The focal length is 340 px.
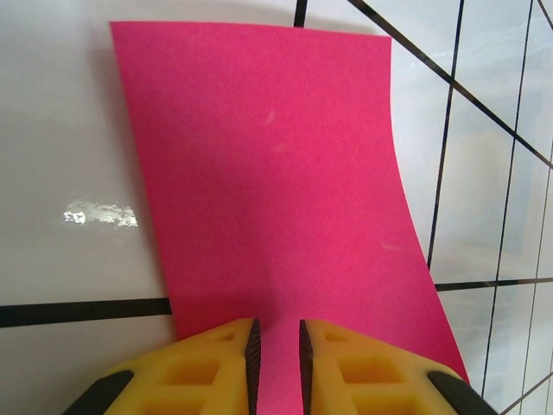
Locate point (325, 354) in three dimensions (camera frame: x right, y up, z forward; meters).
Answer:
(0.010, -0.030, 0.070)

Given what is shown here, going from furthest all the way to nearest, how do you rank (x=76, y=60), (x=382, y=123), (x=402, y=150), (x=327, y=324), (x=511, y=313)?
(x=511, y=313) > (x=402, y=150) > (x=382, y=123) > (x=327, y=324) > (x=76, y=60)

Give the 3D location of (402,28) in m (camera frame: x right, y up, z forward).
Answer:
(0.050, 0.071, 0.133)

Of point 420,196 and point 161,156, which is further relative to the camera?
point 420,196

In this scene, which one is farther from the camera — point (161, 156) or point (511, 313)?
point (511, 313)

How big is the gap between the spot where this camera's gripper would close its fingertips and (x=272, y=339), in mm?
5

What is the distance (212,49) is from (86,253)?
5.2cm

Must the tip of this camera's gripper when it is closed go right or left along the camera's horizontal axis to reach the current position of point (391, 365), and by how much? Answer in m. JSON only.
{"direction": "right", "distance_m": 0.022}

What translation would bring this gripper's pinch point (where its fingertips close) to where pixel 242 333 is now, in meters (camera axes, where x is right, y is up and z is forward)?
(-0.009, 0.005, -0.014)

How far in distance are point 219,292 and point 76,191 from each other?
0.040 m

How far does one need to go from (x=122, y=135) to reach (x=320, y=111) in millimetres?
56

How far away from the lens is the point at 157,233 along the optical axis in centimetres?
7.5

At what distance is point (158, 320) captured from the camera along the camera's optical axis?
7.9 cm

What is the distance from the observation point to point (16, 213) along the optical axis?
2.38 inches

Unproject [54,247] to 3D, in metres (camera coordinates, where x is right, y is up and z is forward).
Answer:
(-0.042, -0.007, 0.065)

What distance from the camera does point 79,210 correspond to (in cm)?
6.7

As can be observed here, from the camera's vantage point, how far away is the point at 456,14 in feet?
0.529

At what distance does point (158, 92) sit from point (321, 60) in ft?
0.167

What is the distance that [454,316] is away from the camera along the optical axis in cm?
18.5

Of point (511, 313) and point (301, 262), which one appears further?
point (511, 313)

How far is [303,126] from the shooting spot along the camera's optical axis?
0.318ft

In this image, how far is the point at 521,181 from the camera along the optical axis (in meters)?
0.243

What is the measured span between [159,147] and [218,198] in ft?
0.059

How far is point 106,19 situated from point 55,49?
1.2cm

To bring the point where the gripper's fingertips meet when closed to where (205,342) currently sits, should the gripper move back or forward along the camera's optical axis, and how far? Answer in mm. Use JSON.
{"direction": "back", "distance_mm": 18}

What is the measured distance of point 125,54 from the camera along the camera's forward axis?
0.068 meters

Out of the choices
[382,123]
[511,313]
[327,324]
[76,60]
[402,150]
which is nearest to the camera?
[76,60]
